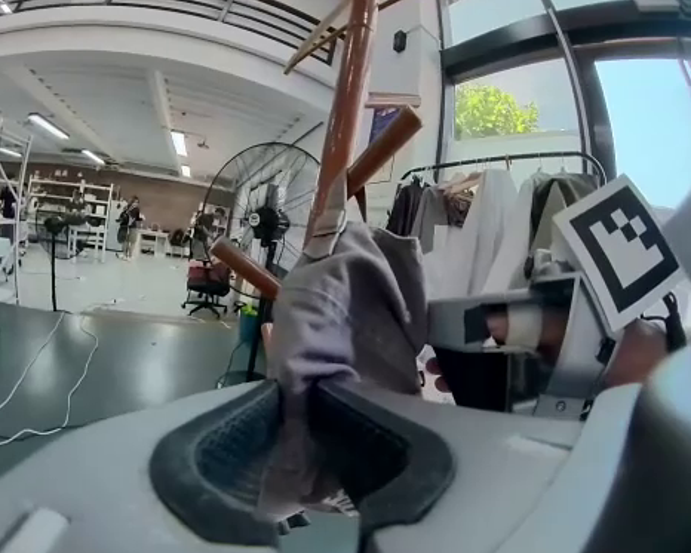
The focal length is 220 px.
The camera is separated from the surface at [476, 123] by 1.32 m.
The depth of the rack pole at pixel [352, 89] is 0.17 m.
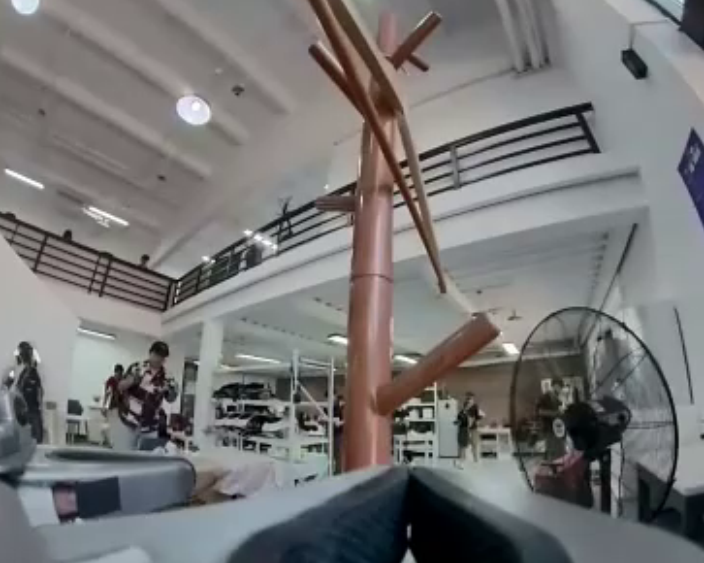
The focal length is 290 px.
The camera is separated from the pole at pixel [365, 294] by 0.21 m.
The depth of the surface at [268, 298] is 3.55 m.
